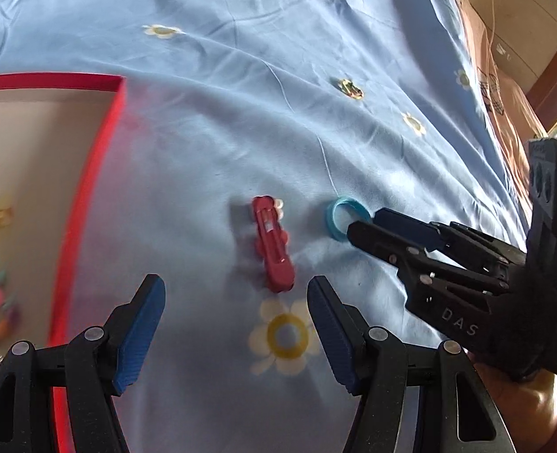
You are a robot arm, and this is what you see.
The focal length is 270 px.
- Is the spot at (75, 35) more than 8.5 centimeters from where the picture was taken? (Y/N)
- Y
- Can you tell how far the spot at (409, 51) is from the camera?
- I'd estimate 41.7 centimeters.
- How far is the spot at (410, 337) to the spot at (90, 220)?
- Roughly 21.8 centimeters in a straight line.
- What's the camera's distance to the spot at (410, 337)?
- Depth: 16.7 centimeters.
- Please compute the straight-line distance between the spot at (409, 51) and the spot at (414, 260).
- Best guess: 50.0 centimeters.
